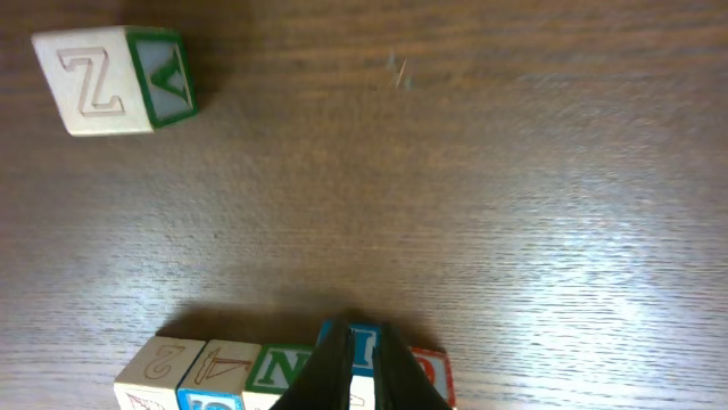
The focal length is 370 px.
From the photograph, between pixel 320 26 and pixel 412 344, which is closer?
pixel 320 26

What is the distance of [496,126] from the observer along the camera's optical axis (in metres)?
0.13

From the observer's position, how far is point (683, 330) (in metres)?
0.16

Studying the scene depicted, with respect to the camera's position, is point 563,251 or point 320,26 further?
point 563,251

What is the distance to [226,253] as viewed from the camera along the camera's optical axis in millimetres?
168

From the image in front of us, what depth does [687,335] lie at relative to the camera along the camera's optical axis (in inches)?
6.21

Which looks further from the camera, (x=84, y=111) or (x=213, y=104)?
(x=213, y=104)

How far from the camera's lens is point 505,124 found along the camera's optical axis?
0.432 feet

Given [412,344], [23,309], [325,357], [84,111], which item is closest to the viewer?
[325,357]

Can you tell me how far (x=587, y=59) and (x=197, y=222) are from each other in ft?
0.54

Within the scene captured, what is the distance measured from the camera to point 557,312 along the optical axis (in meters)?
0.16

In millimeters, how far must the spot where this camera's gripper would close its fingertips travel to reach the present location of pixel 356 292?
74

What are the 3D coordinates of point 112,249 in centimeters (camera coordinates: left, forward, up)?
(11.9, 17.5, -2.2)

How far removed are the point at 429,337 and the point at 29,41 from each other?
20.5cm

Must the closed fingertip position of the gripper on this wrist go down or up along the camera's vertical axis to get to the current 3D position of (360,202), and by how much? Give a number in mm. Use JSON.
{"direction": "up", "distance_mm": 36}

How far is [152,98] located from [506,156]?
0.400 feet

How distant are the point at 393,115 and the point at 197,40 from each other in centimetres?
7.6

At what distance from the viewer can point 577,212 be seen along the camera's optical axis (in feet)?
0.46

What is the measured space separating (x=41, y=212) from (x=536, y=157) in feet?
0.71

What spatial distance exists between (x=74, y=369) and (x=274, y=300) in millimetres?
141

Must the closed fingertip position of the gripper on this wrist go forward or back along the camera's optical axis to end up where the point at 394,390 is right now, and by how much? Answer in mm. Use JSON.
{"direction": "back", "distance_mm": 34}

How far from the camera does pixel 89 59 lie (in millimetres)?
107

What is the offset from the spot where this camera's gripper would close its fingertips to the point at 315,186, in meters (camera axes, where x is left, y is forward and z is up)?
(0.018, 0.055, 0.042)

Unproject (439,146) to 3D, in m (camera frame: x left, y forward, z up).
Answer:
(-0.029, 0.137, 0.021)

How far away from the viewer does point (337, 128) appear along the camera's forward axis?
0.456ft

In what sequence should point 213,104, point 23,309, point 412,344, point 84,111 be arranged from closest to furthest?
point 84,111 → point 213,104 → point 412,344 → point 23,309

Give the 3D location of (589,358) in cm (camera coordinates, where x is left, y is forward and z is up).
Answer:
(-10.5, 16.8, -7.1)
